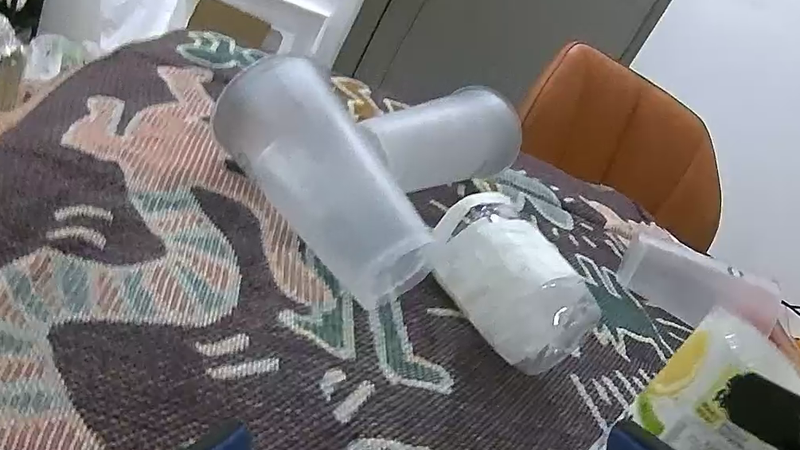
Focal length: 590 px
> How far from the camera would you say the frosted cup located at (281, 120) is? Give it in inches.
Around 12.4 inches.
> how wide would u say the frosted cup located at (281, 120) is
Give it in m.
Just about 0.062 meters.
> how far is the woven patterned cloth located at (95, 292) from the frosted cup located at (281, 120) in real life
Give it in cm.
Around 14.1 centimeters, point to point.
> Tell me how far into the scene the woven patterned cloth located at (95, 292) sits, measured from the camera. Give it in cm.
It's 23.6 centimeters away.
